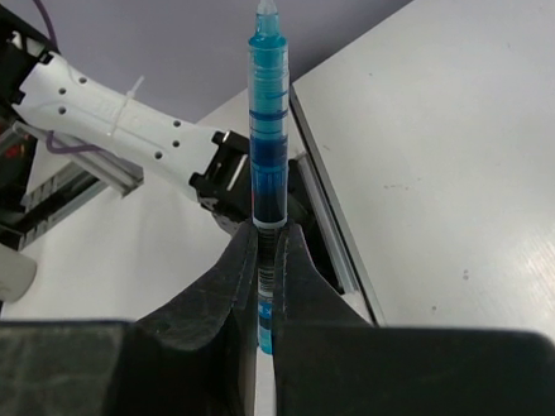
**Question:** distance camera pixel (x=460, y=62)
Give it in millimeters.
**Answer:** About 553mm from the camera.

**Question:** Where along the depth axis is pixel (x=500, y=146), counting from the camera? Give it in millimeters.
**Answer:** It's 473mm away.

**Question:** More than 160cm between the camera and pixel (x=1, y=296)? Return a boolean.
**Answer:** false

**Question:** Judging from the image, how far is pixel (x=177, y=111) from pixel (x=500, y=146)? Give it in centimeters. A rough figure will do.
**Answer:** Straight line: 48cm.

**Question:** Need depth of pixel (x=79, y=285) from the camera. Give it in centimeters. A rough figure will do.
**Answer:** Around 76cm.

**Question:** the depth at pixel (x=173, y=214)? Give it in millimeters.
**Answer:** It's 713mm away.

